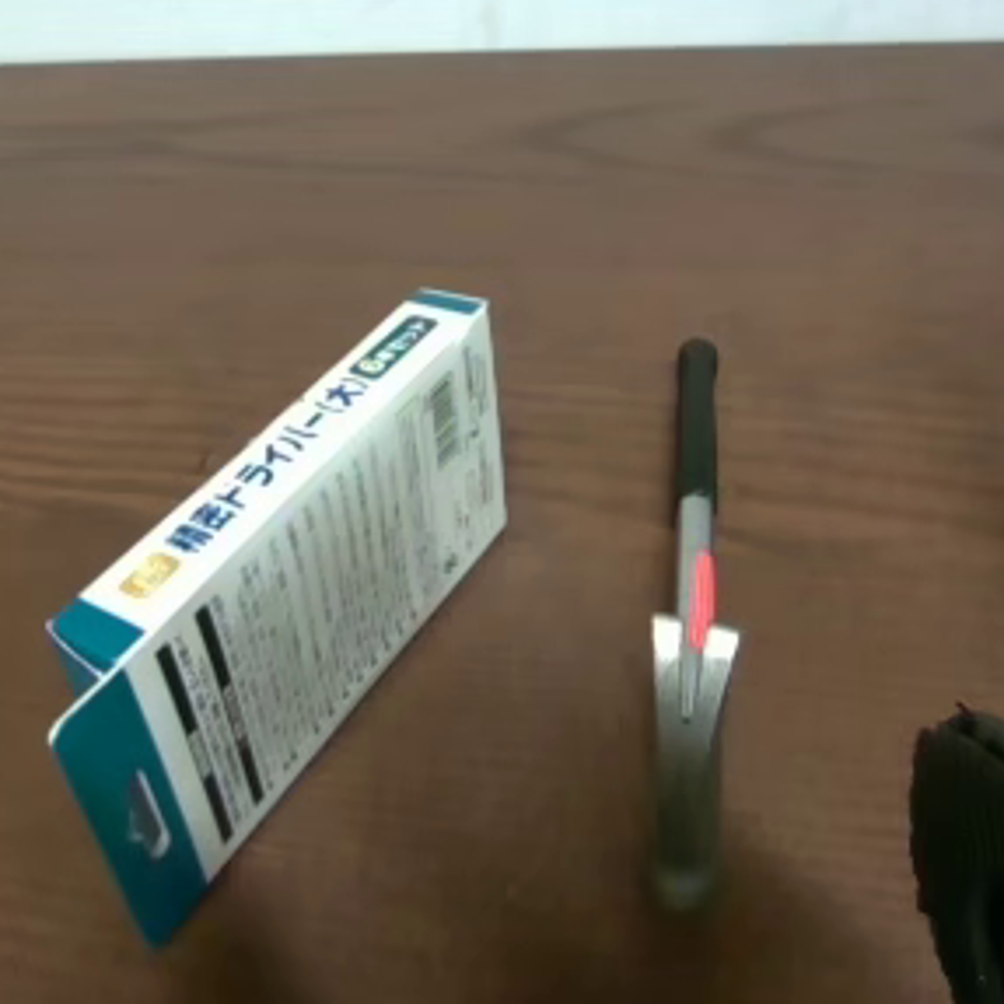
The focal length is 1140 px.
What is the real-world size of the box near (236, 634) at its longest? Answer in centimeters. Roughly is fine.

15

